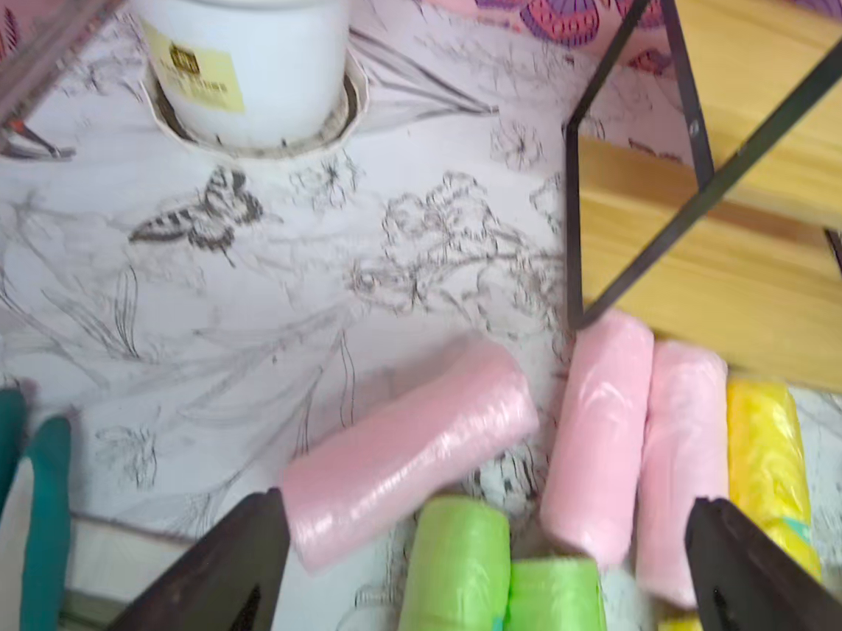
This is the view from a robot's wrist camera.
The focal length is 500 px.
[request] Shift the hand to face the lime green roll near (555,627): how much over and up or down (cm)?
[reply] 3.0 right / 16.4 down
[request] Gripper needs to go left or right to reach the yellow roll near (766,437)?
[reply] right
[request] From fingertips to the pink roll near (363,480), what's the distance (cm)? Digits only.
[reply] 17.0
[request] In the approach direction, what's the distance between the fingertips and the lime green roll near (555,627) (cm)? Digits only.
[reply] 6.7
